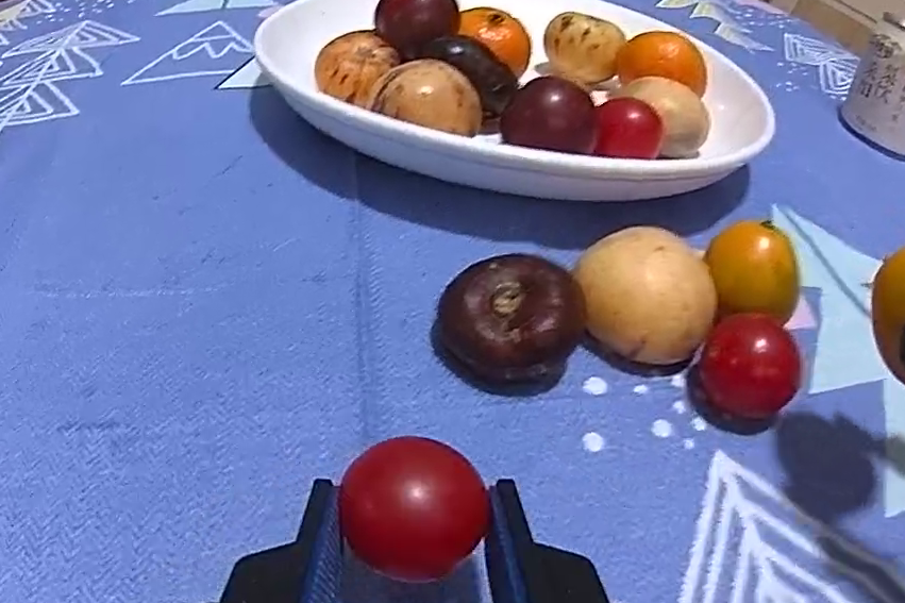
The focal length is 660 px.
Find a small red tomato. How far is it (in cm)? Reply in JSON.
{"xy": [414, 508], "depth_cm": 10.8}
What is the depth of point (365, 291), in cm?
20.8
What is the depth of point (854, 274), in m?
0.241
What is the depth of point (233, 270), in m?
0.213
